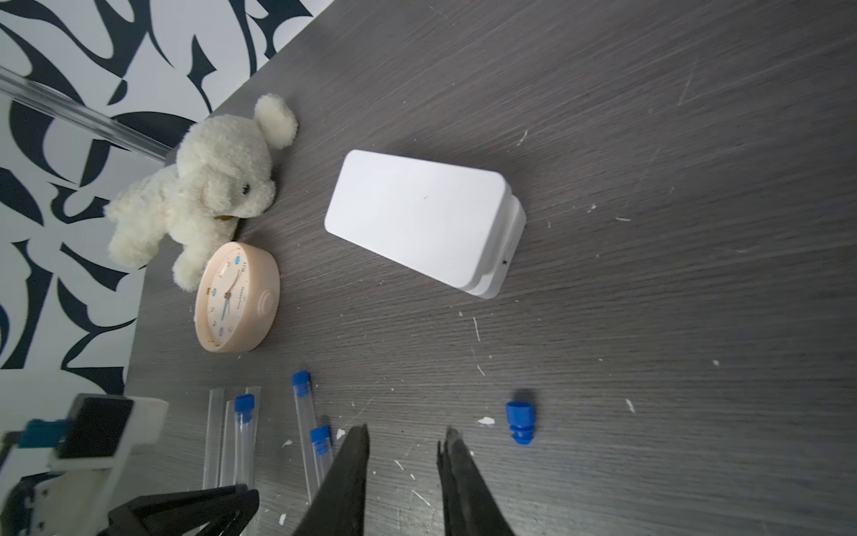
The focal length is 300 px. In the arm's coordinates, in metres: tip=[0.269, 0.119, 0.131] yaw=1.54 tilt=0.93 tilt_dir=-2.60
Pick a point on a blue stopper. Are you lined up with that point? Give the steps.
Blue stopper: at (519, 410)
Where the gripper would land, going straight down: (522, 404)
Gap right in the picture ≈ -0.002 m
Gap up in the picture ≈ -0.003 m
Picture right, in the arm's axes = (cos(yaw), sin(yaw)) = (cos(1.54), sin(1.54)) = (0.031, 1.000)
Picture up, in the arm's axes = (-sin(yaw), cos(yaw)) = (-1.000, 0.031)
Move = gap right × picture right + gap up × picture up = -0.002 × (0.031, 1.000) + (-0.003) × (-1.000, 0.031) = (0.003, -0.002) m
Goal = tip + move = (0.269, 0.119) + (0.003, -0.002) = (0.272, 0.117) m
Length of the move = √(0.003² + (-0.002)²) = 0.004 m
Lined up (within 0.02 m)? 0.004 < 0.02, so yes
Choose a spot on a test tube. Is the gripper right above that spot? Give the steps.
Test tube: at (301, 378)
Where the gripper would land, going straight down: (522, 404)
Gap right in the picture ≈ -0.214 m
Gap up in the picture ≈ 0.006 m
Picture right, in the arm's axes = (cos(yaw), sin(yaw)) = (cos(1.54), sin(1.54)) = (0.031, 1.000)
Picture up, in the arm's axes = (-sin(yaw), cos(yaw)) = (-1.000, 0.031)
Move = gap right × picture right + gap up × picture up = -0.214 × (0.031, 1.000) + 0.006 × (-1.000, 0.031) = (-0.013, -0.214) m
Goal = tip + move = (0.269, 0.119) + (-0.013, -0.214) = (0.256, -0.095) m
Length of the move = √((-0.013)² + (-0.214)²) = 0.214 m
Lined up (within 0.02 m)? 0.214 ≥ 0.02, so no
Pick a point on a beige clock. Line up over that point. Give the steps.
Beige clock: at (239, 285)
Where the gripper would land, going straight down: (522, 404)
Gap right in the picture ≈ -0.293 m
Gap up in the picture ≈ 0.098 m
Picture right, in the arm's axes = (cos(yaw), sin(yaw)) = (cos(1.54), sin(1.54)) = (0.031, 1.000)
Picture up, in the arm's axes = (-sin(yaw), cos(yaw)) = (-1.000, 0.031)
Move = gap right × picture right + gap up × picture up = -0.293 × (0.031, 1.000) + 0.098 × (-1.000, 0.031) = (-0.107, -0.290) m
Goal = tip + move = (0.269, 0.119) + (-0.107, -0.290) = (0.162, -0.171) m
Length of the move = √((-0.107)² + (-0.290)²) = 0.309 m
Lined up before moving (within 0.02 m)? 0.309 ≥ 0.02, so no
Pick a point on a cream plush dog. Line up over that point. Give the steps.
Cream plush dog: at (192, 202)
Where the gripper would land, going straight down: (522, 404)
Gap right in the picture ≈ -0.300 m
Gap up in the picture ≈ 0.173 m
Picture right, in the arm's axes = (cos(yaw), sin(yaw)) = (cos(1.54), sin(1.54)) = (0.031, 1.000)
Picture up, in the arm's axes = (-sin(yaw), cos(yaw)) = (-1.000, 0.031)
Move = gap right × picture right + gap up × picture up = -0.300 × (0.031, 1.000) + 0.173 × (-1.000, 0.031) = (-0.182, -0.295) m
Goal = tip + move = (0.269, 0.119) + (-0.182, -0.295) = (0.087, -0.176) m
Length of the move = √((-0.182)² + (-0.295)²) = 0.347 m
Lined up before moving (within 0.02 m)? 0.347 ≥ 0.02, so no
